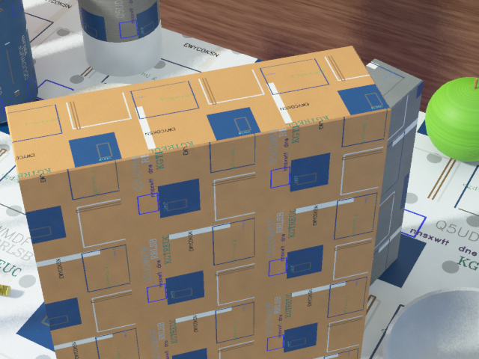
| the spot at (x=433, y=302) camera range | 0.743 m |
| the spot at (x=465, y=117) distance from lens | 0.845 m |
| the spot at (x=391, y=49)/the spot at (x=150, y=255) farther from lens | the spot at (x=391, y=49) |
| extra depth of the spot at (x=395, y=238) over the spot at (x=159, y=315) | 0.231 m |
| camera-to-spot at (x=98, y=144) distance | 0.480 m |
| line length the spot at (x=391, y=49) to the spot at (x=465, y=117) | 0.363 m |
